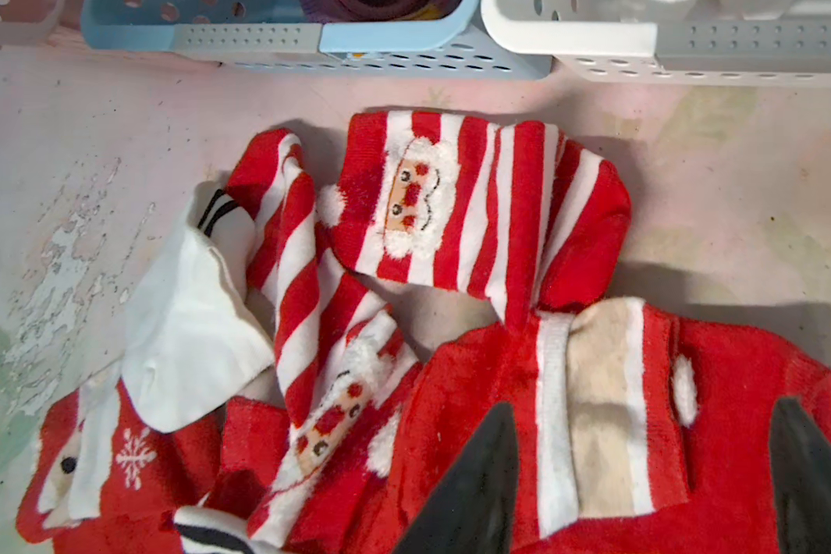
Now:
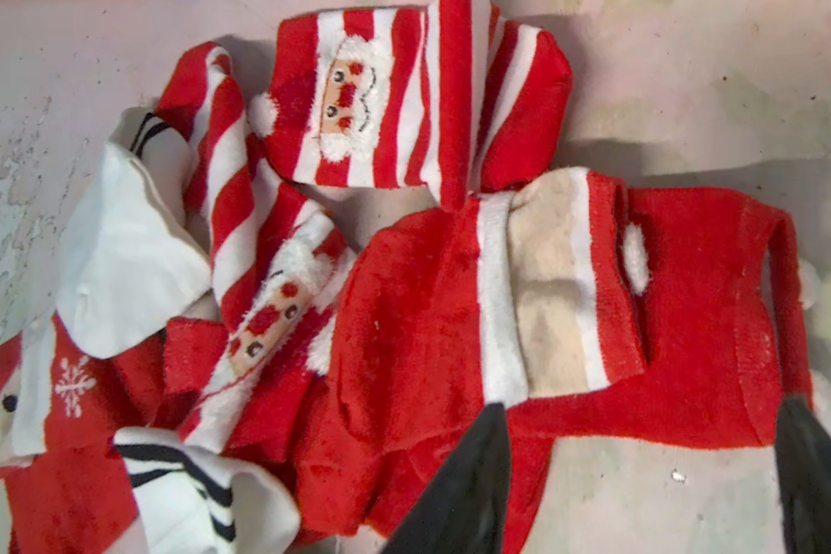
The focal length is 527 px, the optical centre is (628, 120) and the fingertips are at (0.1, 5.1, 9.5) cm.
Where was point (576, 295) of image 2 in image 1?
[628, 422]
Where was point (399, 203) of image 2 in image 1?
[455, 303]
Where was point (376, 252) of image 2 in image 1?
[441, 364]
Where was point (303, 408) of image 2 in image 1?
[359, 506]
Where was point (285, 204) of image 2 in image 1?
[345, 293]
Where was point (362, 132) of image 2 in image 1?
[424, 231]
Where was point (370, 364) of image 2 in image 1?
[430, 474]
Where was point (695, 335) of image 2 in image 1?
[737, 469]
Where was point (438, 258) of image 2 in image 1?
[496, 369]
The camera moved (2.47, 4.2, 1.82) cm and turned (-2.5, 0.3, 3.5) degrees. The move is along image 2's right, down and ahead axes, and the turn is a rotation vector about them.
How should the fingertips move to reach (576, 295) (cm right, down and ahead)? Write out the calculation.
Same point in image 1: (628, 422)
Lens distortion: small, but non-square pixels can throw off triangulation
Depth by eye ≈ 19.2 cm
Right of the camera ≈ -1.9 cm
Down from the camera ≈ 5.9 cm
Offset = (right, down, depth) - fingertips = (-1.9, 5.9, 19.2) - (0.1, 5.1, 9.5) = (-2.0, 0.8, 9.7) cm
Would the fingertips close on that exact spot? no
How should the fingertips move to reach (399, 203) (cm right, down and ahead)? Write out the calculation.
Same point in image 1: (455, 303)
Lens distortion: small, but non-square pixels can throw off triangulation
Depth by eye ≈ 24.4 cm
Right of the camera ≈ -10.6 cm
Down from the camera ≈ 3.6 cm
Offset = (right, down, depth) - fingertips = (-10.6, 3.6, 24.4) - (0.1, 5.1, 9.5) = (-10.7, -1.5, 14.9) cm
Would the fingertips close on that exact spot? no
